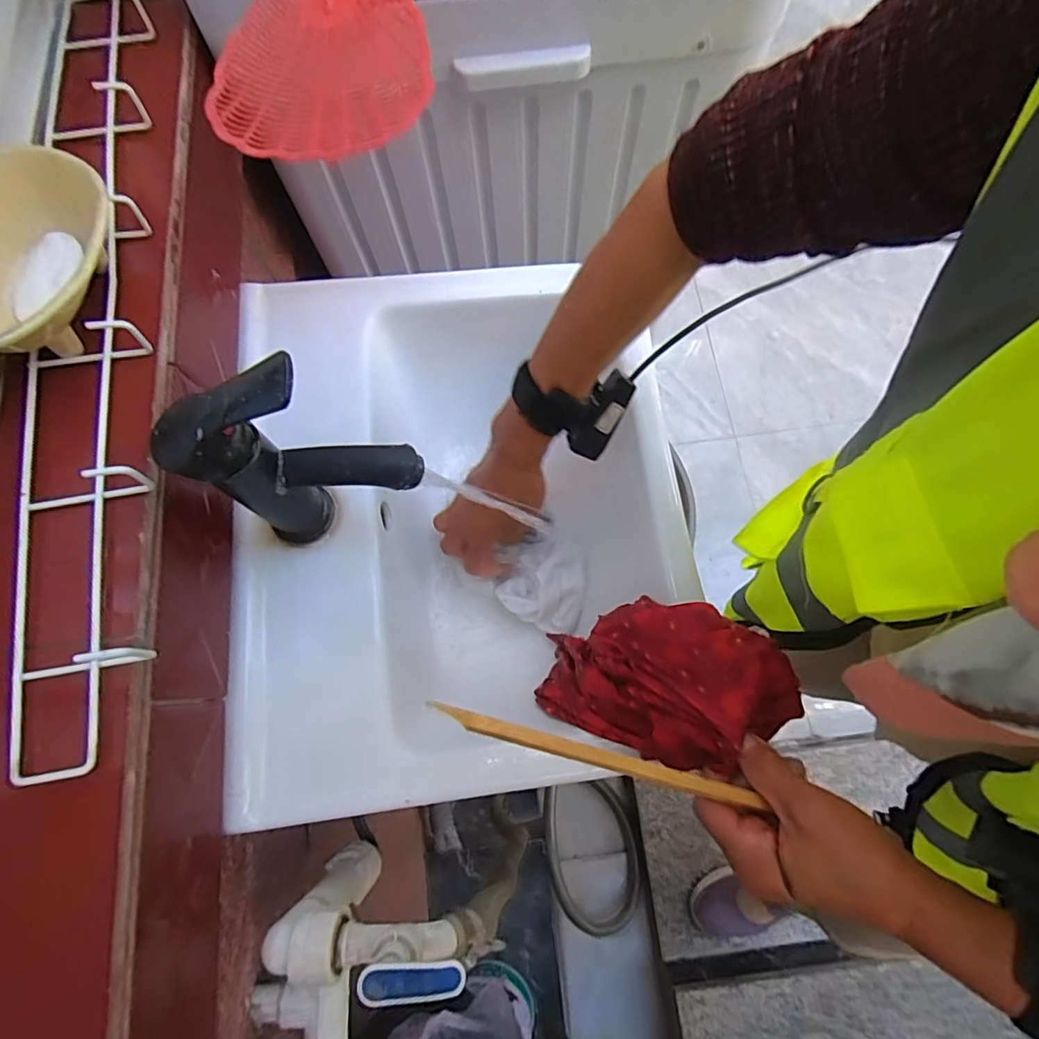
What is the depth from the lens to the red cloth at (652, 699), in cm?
39.5
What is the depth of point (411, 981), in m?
0.288
